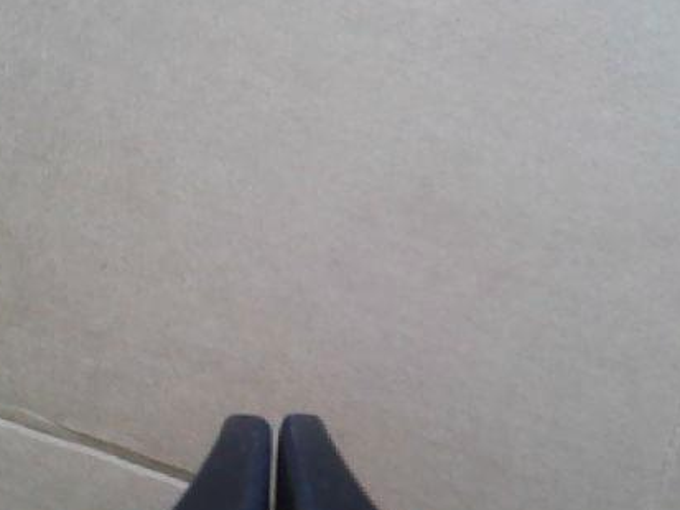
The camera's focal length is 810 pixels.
I need to know: is point [200, 428] nearer the camera than the flat lid board at [234, 168] is? Answer: yes
Could you estimate how far point [443, 247] is from the camera (m)? Just the number. Answer: 0.267
Give me the direct distance from the flat lid board at [234, 168] to point [285, 12]. Report lengths in m. Just the number. Answer: 0.075
